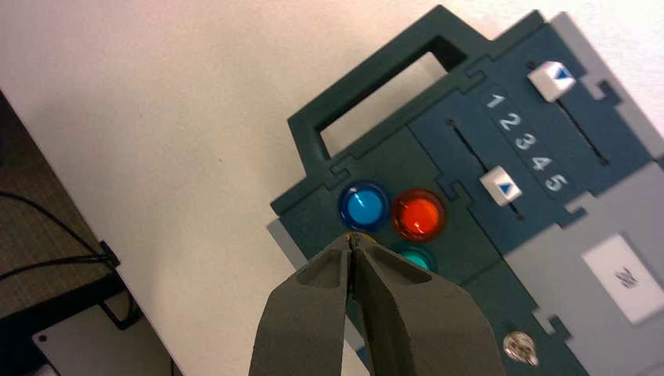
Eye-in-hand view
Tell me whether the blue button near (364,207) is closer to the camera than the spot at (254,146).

yep

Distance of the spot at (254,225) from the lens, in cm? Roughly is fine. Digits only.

31

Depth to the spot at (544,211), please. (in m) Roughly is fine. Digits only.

0.19

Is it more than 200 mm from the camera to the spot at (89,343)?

yep

